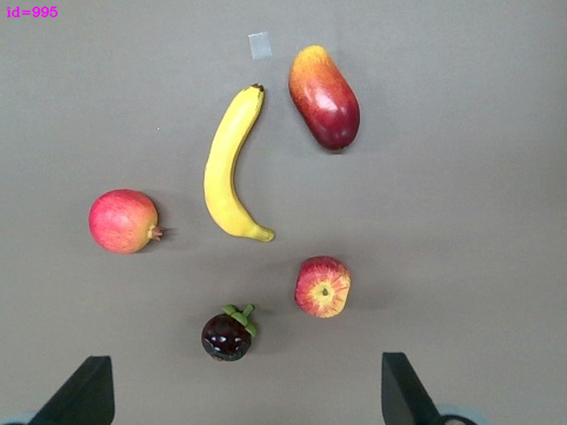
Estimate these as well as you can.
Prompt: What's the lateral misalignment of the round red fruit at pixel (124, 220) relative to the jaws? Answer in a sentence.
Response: It comes to 168 mm left.

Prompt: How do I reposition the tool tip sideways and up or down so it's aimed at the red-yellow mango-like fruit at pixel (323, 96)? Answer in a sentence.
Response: You'd go 59 mm right and 138 mm up.

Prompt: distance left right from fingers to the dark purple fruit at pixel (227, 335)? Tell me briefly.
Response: Just about 52 mm left.

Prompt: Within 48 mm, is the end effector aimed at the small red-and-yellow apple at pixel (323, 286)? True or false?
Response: false

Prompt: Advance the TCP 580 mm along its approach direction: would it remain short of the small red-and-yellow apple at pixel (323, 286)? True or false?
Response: false

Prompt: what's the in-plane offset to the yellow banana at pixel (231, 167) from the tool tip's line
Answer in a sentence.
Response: Slide 47 mm left and 58 mm up.

